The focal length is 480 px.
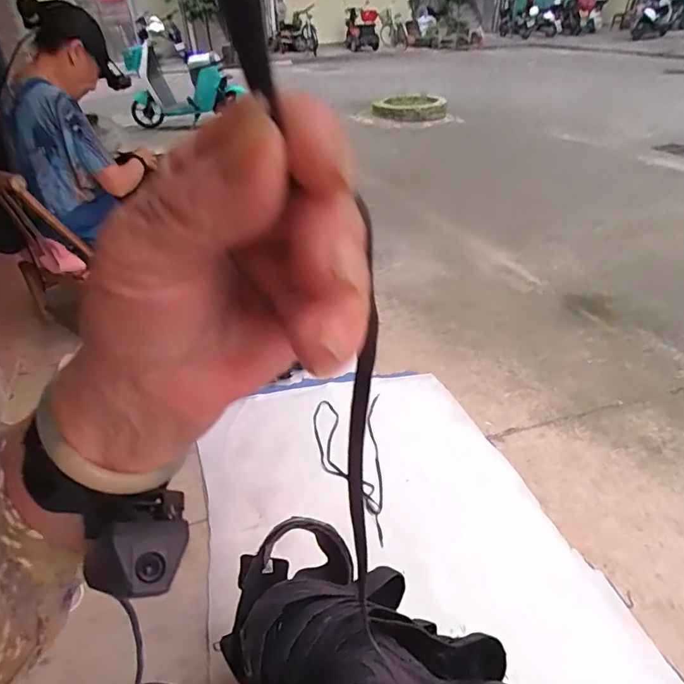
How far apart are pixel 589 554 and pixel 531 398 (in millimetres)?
561

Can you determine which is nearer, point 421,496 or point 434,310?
point 421,496

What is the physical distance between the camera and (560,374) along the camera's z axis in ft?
5.45

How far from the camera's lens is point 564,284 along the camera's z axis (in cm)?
220.8

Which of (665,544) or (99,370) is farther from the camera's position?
(665,544)

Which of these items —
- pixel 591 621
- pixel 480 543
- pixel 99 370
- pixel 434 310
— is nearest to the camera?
pixel 99 370

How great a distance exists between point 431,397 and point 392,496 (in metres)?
0.41

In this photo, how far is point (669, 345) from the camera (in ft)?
6.03

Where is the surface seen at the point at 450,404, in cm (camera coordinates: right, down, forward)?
(32.1, 19.2, 144.4)

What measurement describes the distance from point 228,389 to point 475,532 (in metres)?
1.03

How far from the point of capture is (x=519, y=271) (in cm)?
222.0

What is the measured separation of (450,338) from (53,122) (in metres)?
1.44

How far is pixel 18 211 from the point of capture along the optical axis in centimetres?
139.3

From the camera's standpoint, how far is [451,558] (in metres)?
0.99

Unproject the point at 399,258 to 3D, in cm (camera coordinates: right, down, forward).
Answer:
(26.5, -38.0, 231.8)

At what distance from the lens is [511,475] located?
4.047 ft

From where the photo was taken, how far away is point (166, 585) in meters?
0.18

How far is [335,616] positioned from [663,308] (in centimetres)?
202.5

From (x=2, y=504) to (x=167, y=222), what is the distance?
0.20 meters

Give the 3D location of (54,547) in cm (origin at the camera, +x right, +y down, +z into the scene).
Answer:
(-15.1, 10.8, 23.8)

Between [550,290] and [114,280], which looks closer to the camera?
[114,280]

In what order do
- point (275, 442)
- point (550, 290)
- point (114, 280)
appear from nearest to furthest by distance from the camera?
point (114, 280)
point (275, 442)
point (550, 290)

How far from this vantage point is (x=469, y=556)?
99.7cm
